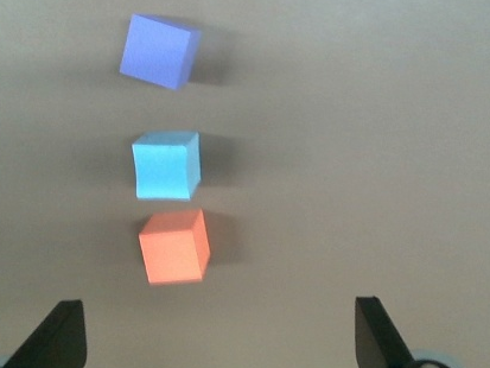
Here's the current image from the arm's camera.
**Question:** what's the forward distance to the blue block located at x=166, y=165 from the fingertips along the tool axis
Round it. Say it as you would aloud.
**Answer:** Thirty-four centimetres.

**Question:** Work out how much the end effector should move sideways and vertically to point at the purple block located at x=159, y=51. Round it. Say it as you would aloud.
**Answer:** Eight centimetres left; eleven centimetres up.

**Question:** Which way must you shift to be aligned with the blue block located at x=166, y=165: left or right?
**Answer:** Left.

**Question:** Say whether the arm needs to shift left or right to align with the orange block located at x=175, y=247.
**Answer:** Left.

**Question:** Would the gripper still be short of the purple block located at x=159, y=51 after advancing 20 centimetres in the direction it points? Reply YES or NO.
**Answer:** YES.

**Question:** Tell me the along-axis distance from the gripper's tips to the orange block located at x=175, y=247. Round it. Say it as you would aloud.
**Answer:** Thirty-five centimetres.

